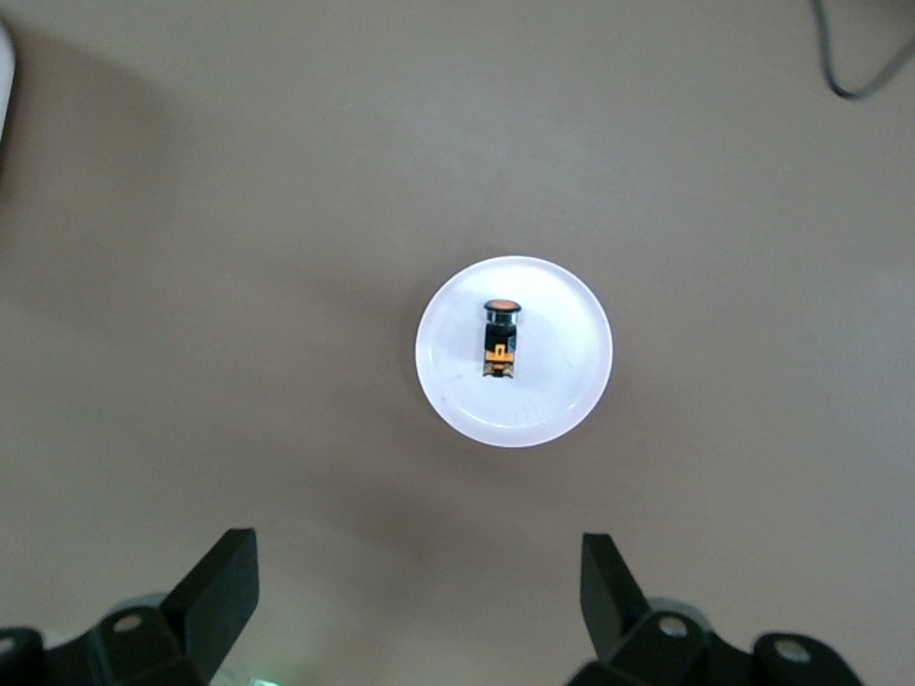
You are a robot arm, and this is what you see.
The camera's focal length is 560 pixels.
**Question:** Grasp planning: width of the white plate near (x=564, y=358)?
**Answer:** 18.6cm

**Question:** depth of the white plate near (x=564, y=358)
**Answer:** 53.6cm

